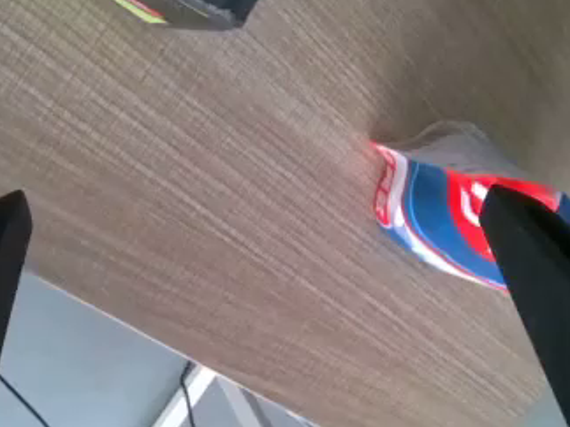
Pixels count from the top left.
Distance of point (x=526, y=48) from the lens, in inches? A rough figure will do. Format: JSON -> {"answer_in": 12}
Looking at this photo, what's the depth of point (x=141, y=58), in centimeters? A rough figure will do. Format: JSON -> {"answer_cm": 23}
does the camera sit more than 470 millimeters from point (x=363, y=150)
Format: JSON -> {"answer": false}
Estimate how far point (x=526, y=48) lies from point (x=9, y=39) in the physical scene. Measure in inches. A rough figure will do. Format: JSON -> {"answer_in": 10}
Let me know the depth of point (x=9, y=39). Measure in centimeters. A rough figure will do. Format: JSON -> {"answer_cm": 21}
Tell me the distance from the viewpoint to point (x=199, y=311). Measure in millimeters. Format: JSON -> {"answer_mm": 275}
